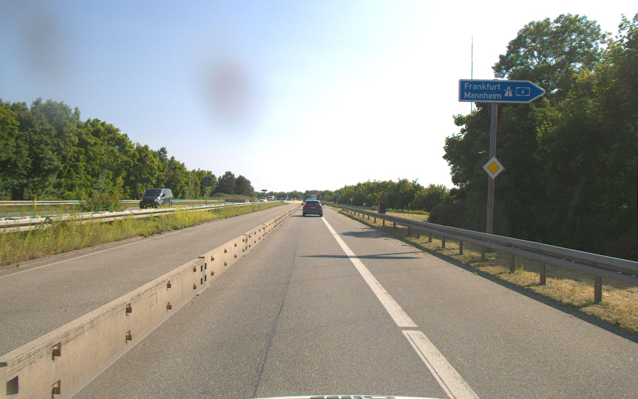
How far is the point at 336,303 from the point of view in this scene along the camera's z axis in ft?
26.8

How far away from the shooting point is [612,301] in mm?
9406

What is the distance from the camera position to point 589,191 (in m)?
23.6

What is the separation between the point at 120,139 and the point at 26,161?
22.9 metres

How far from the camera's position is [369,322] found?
6.94 metres

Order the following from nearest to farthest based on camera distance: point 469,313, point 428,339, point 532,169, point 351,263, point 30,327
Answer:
point 428,339, point 30,327, point 469,313, point 351,263, point 532,169

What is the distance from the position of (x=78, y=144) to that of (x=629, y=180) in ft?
156

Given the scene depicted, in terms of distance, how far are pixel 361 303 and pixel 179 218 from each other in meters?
20.9

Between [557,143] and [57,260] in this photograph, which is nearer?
[57,260]

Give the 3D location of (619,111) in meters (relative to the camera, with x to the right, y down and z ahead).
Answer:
(11.43, -3.11, 20.74)

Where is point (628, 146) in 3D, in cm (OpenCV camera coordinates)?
(1194, -185, 2107)

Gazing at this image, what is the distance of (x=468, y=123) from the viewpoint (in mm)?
32732

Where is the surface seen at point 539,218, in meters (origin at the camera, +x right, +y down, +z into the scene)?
(9.87, 0.98, 24.63)

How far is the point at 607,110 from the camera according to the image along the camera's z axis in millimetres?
20910

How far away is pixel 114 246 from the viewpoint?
1713cm

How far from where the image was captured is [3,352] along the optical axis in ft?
18.0

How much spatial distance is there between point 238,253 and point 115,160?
55647 millimetres

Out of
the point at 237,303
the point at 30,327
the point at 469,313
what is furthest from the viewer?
the point at 237,303

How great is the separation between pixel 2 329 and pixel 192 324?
2.23 meters

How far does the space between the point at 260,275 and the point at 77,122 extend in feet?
157

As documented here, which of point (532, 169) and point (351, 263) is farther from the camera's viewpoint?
point (532, 169)

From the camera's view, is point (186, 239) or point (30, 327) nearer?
point (30, 327)

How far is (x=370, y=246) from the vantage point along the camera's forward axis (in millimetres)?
18356
